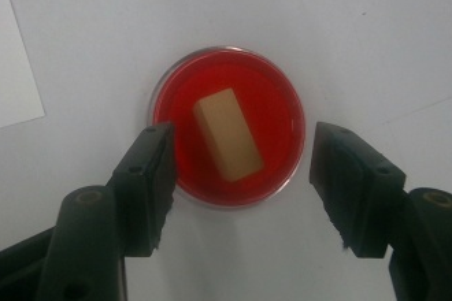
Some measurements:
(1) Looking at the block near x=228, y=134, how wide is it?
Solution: About 1.8 centimeters
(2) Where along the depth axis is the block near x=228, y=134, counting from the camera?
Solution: About 11.9 centimeters
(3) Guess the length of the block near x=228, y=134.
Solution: About 3.6 centimeters
